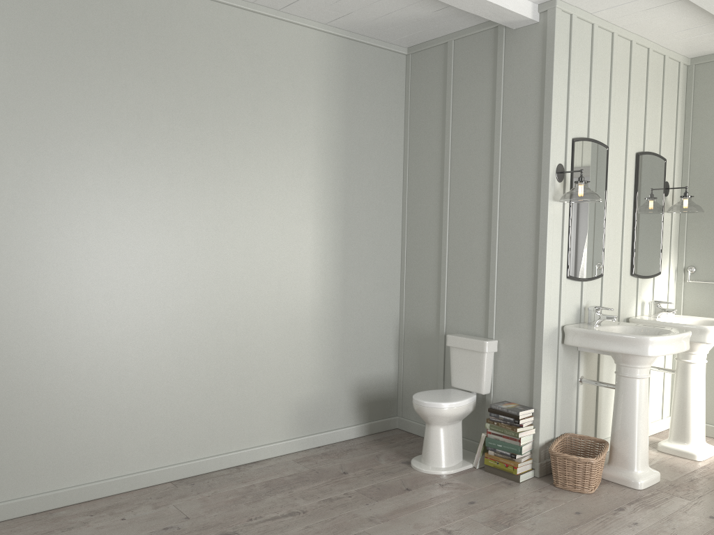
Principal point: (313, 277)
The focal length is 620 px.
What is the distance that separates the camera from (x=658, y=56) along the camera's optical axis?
14.1 ft

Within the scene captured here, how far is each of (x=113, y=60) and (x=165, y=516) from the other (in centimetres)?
233

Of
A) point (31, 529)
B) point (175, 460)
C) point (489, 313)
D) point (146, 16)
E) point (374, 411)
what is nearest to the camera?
point (31, 529)

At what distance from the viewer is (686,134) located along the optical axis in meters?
4.59

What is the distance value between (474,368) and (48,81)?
9.51 feet

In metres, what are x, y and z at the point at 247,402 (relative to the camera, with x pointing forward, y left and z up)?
(3.79, 0.41, -0.77)

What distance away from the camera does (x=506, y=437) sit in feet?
11.9

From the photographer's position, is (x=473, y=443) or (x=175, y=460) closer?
(x=175, y=460)

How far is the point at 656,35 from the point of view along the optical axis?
4.07 meters

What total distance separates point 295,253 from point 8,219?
169 centimetres

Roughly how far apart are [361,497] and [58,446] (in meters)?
1.60

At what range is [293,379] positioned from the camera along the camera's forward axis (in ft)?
13.1

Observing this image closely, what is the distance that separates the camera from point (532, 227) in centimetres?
366

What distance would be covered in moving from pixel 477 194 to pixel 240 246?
1565 mm

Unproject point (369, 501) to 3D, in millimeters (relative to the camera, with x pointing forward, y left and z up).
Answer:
(3281, -297, -1194)

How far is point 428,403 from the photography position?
3673 millimetres

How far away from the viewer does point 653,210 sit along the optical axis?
14.2 feet

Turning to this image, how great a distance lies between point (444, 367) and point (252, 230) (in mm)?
1633

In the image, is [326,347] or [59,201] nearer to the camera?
[59,201]

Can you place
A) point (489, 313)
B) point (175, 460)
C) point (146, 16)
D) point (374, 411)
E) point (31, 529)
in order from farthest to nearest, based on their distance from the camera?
point (374, 411), point (489, 313), point (175, 460), point (146, 16), point (31, 529)

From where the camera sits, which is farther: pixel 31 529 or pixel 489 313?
pixel 489 313

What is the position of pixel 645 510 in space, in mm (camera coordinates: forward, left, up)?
(3231, -1737, -1223)

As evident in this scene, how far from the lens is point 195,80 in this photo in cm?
346
